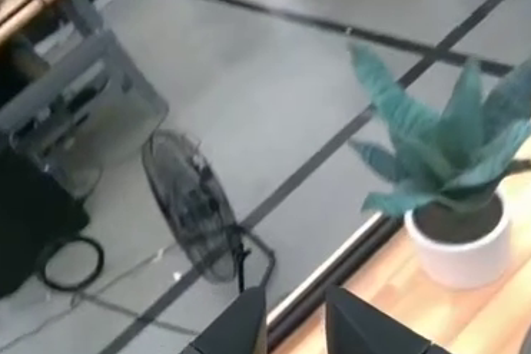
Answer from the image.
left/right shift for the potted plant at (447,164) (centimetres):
13.6 right
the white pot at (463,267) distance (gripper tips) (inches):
14.9
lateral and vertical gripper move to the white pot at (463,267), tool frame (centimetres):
18.5 right and 12.6 down
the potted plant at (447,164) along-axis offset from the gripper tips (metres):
0.255
